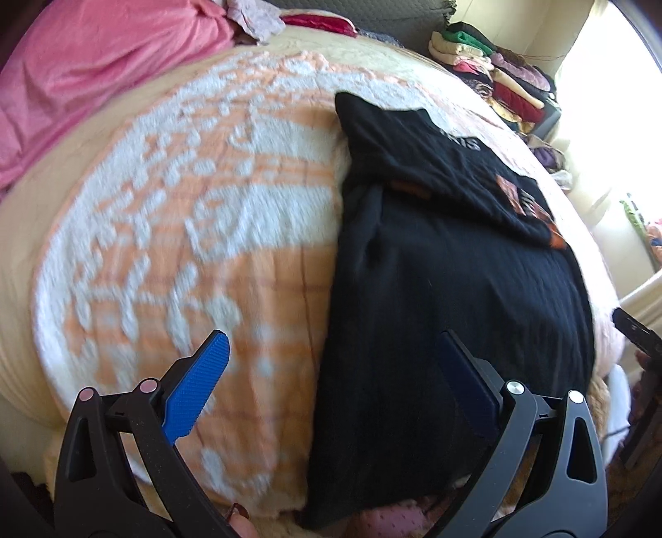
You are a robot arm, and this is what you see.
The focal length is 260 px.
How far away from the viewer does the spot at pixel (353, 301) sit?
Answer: roughly 5.2 inches
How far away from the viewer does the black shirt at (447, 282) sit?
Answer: roughly 6.3 inches
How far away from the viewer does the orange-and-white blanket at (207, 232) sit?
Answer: roughly 5.9 inches
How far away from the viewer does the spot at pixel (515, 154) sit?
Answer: roughly 19.2 inches
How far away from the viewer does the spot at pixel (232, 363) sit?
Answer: roughly 4.8 inches
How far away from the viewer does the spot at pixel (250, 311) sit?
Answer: roughly 5.3 inches
